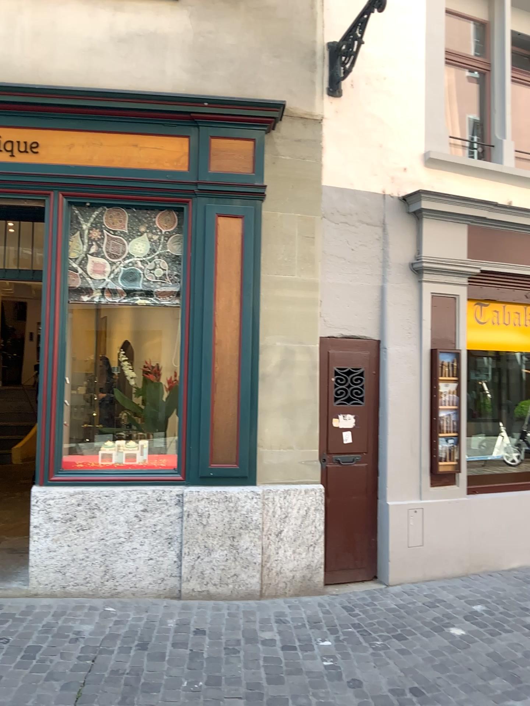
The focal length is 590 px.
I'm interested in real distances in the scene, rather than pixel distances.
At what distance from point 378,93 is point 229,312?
2234 millimetres

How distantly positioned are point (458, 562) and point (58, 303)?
3740mm

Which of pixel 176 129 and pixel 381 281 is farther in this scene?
pixel 381 281

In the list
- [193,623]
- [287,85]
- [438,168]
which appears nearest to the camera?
[193,623]

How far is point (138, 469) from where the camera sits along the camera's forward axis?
431 centimetres

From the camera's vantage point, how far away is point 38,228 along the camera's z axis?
4.32 meters

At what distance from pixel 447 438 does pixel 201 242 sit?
254 centimetres

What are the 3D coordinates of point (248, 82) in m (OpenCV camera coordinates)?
(-0.13, -2.02, 4.44)

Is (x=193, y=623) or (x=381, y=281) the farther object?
(x=381, y=281)

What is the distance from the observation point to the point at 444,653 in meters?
3.47

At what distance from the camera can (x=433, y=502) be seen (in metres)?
4.77

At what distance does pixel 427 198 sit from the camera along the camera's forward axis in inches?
189

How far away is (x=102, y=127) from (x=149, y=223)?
2.44 ft

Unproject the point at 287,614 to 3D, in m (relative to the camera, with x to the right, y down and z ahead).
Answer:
(0.14, 1.75, 3.90)

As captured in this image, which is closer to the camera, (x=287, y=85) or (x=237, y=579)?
(x=237, y=579)

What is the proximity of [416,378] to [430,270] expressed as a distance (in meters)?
0.89

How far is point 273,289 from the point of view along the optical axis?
442 cm

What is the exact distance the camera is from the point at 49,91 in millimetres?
4090

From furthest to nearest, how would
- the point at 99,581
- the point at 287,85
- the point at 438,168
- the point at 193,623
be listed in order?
the point at 438,168 → the point at 287,85 → the point at 99,581 → the point at 193,623

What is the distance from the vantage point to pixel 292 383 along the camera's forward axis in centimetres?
441

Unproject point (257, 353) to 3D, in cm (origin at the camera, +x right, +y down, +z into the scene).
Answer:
(-7, 2, 436)

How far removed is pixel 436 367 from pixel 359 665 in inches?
94.8

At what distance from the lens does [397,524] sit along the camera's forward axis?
4.61 metres
